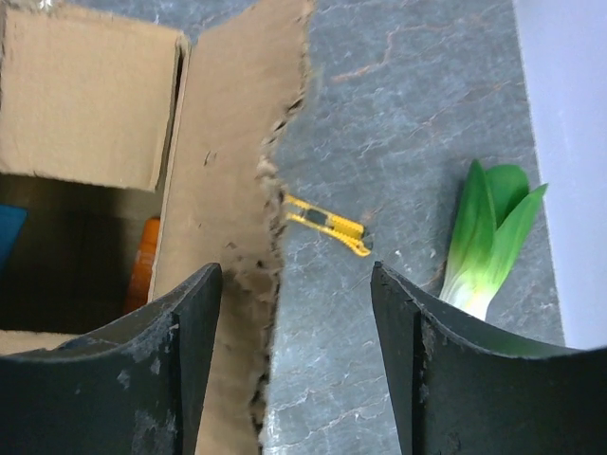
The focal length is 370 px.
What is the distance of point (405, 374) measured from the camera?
10.6cm

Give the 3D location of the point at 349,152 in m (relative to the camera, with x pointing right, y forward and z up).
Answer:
(0.056, 0.433, 0.089)

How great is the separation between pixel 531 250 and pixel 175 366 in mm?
520

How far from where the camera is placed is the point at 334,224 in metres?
0.409

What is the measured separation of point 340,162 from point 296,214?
3.33 inches

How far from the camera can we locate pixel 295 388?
0.389 metres

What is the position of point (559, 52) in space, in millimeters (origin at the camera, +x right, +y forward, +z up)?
(355, 507, 243)

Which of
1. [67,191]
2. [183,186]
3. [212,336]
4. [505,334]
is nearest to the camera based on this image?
[505,334]

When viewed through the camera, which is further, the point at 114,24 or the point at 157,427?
the point at 114,24

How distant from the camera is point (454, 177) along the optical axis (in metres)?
0.468

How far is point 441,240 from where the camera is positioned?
1.489 feet

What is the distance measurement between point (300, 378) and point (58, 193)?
300 millimetres

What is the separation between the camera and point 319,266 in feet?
1.342

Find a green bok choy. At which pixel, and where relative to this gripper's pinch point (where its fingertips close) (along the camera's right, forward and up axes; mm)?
(484, 238), offset (195, 242, 7)

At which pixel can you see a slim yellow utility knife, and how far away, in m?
(324, 227), 0.404 m

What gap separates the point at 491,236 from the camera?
386 mm

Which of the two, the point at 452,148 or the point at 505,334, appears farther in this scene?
the point at 452,148

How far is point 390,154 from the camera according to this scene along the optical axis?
447 millimetres

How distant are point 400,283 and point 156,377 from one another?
7.5 cm
